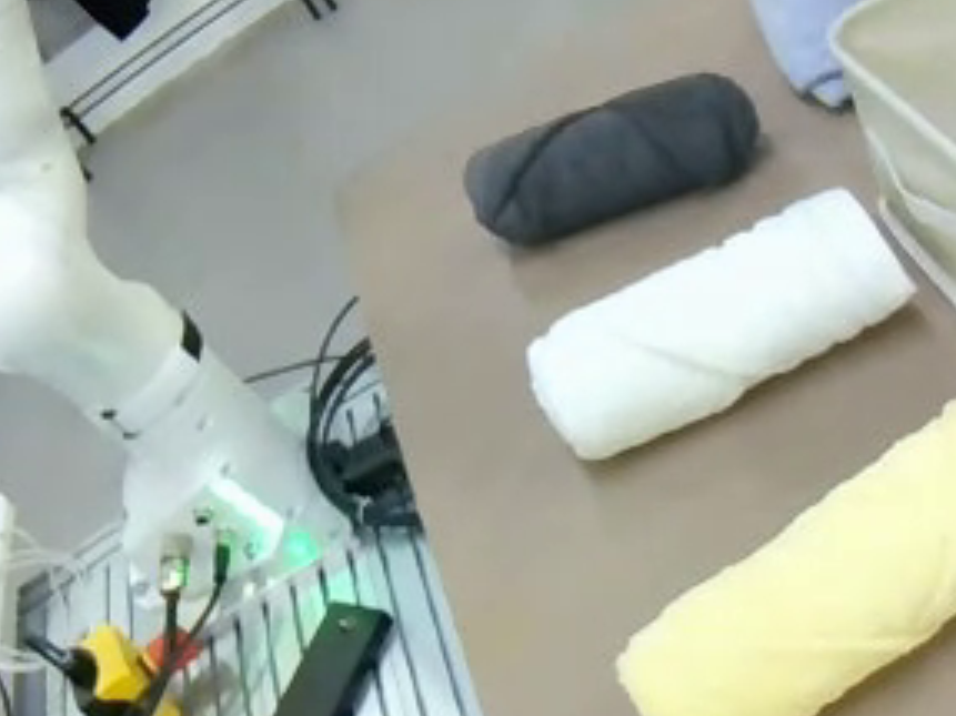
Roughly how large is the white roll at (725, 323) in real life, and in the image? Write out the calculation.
True span ≈ 21.1 cm
Edge pixels: (543, 412), (884, 246)
Apparent span = √((884 − 543)² + (412 − 246)²) = 379 px
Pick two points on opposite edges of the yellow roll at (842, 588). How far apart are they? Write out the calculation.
True span ≈ 7.7 cm
Edge pixels: (793, 523), (896, 658)
Apparent span = √((896 − 793)² + (658 − 523)²) = 170 px
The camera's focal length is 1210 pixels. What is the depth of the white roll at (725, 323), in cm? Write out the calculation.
Distance = focal length × true span / apparent span = 1210 × 21.1 / 379 = 67.4 cm
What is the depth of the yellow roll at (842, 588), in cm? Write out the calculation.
Distance = focal length × true span / apparent span = 1210 × 7.7 / 170 = 54.8 cm
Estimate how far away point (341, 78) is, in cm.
340.8
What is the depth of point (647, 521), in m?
0.678
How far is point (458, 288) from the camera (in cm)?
89.3
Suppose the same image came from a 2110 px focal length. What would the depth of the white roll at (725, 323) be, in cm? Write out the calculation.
Distance = focal length × true span / apparent span = 2110 × 21.1 / 379 = 117.5 cm
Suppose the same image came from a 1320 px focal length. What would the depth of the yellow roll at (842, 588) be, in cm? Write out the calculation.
Distance = focal length × true span / apparent span = 1320 × 7.7 / 170 = 59.8 cm
